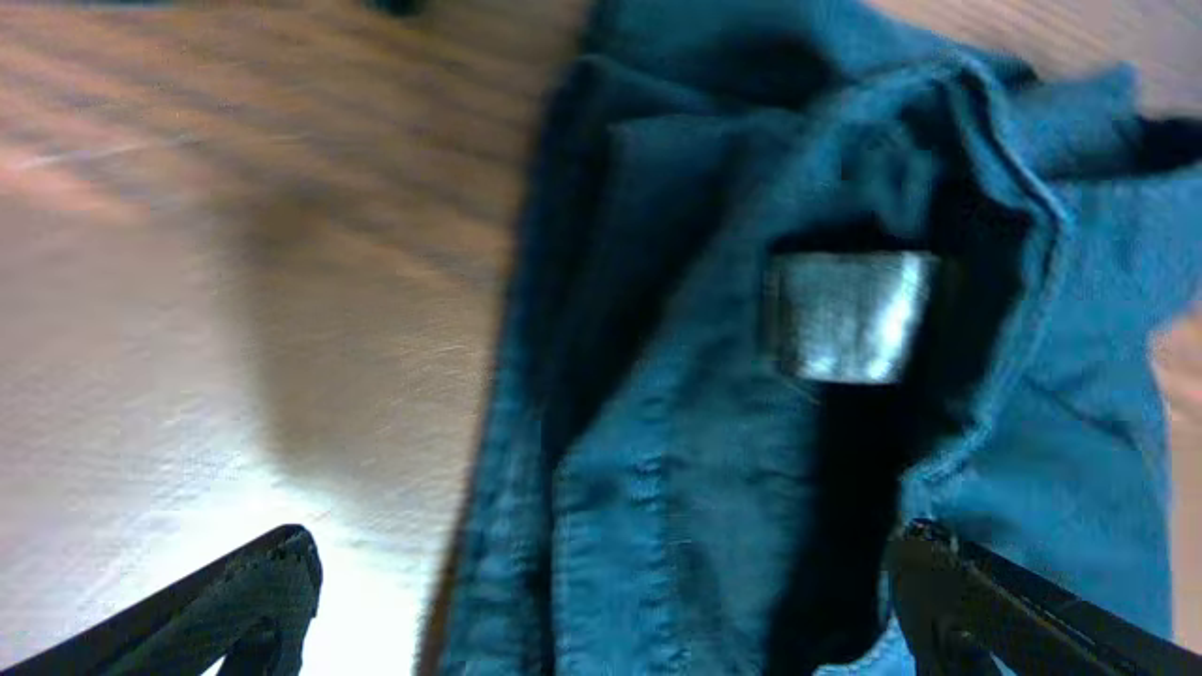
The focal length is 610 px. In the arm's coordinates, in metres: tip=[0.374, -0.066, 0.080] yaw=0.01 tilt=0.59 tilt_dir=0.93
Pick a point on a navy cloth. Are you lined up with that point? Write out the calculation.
Navy cloth: pixel (699, 489)
Going straight down, the gripper lands at: (486, 453)
Offset right in the image ≈ 0.059 m
Offset up in the image ≈ -0.010 m
Image right, in the arm's axes = (cos(yaw), sin(yaw)) = (cos(0.01), sin(0.01)) = (1.000, 0.010)
Image up, in the arm's axes = (-sin(yaw), cos(yaw)) = (-0.010, 1.000)
Move = offset right · image right + offset up · image up = 0.059 · (1.000, 0.010) + (-0.010) · (-0.010, 1.000) = (0.059, -0.009) m
Target = tip + move = (0.374, -0.066) + (0.059, -0.009) = (0.433, -0.075) m
Distance to move = √(0.059² + (-0.009)²) = 0.060 m
Lined up (within 0.02 m)? 0.060 ≥ 0.02, so no
